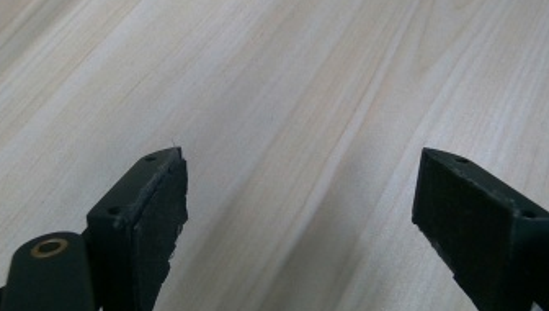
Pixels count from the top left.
The point at column 111, row 76 has a depth from the camera of 14.3 cm.
Straight-line distance, the point at column 111, row 23 to the point at column 370, row 121: 11.7 cm.
Looking through the camera, the point at column 370, row 121 is about 14.5 cm away.
Relative to the camera, the point at column 502, row 10 sits at a depth of 16.6 cm.
Seen from the camera, the point at column 151, row 102 lies at a depth of 14.1 cm.
The z-distance from the camera to the point at column 111, row 23 is 15.0 cm.
The estimated distance from the point at column 111, row 76 to the point at column 502, row 10 is 17.9 cm.
The estimated depth of the point at column 379, row 30 from the camera is 15.8 cm.
